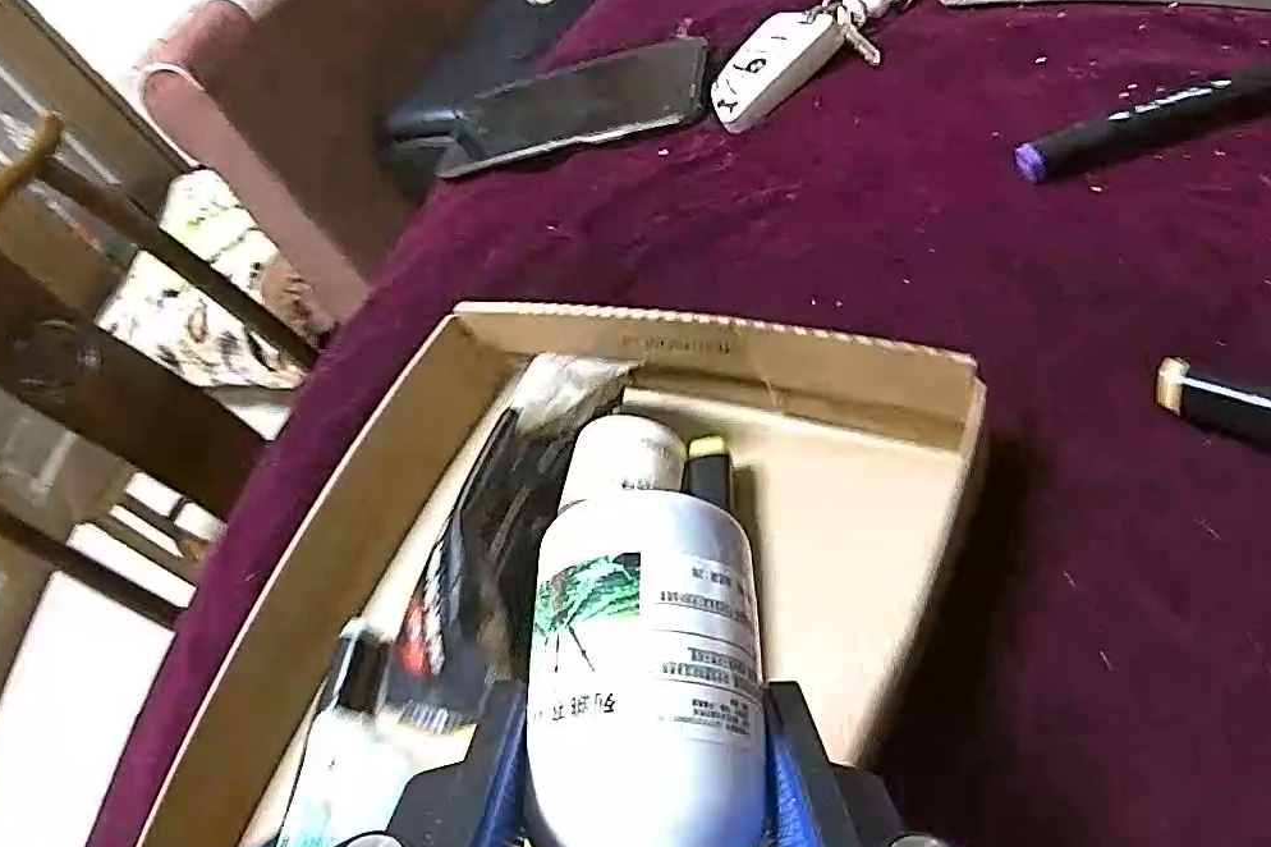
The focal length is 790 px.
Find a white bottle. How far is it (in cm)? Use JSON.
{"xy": [647, 695], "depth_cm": 10.2}
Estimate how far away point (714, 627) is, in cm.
10.9
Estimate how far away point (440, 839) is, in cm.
8.5
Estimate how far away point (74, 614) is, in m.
2.069
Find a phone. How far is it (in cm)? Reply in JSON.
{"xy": [654, 88], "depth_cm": 37.4}
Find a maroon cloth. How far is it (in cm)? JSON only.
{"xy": [1079, 746], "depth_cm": 16.0}
